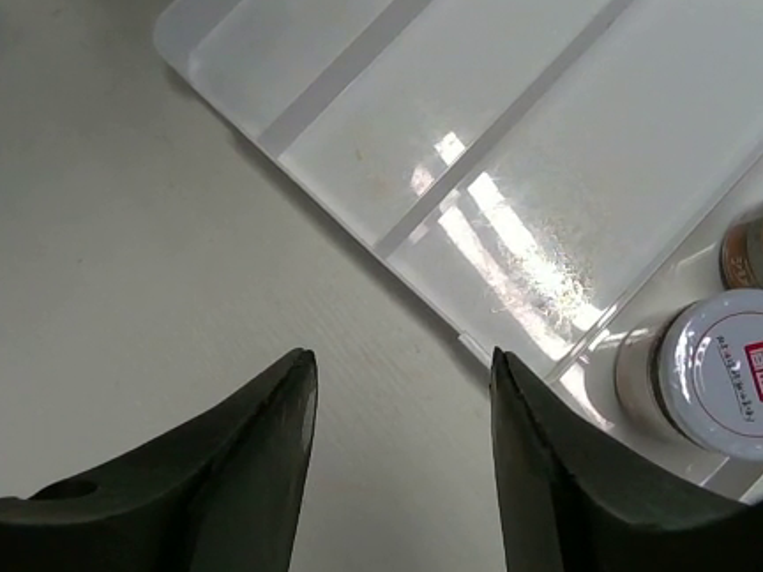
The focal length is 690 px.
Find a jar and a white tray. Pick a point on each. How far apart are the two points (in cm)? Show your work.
Jar: pixel (735, 373), depth ~ 24.4 cm
White tray: pixel (523, 67), depth ~ 36.2 cm
Difference across the image ~ 15.8 cm
Depth difference = 36.2 - 24.4 = 11.8 cm
Total distance = sqrt(difference across the image**2 + depth difference**2) = sqrt(15.8**2 + 11.8**2) = 19.7 cm
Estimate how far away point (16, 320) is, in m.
0.364
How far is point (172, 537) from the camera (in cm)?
6.8
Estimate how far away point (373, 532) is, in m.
0.338
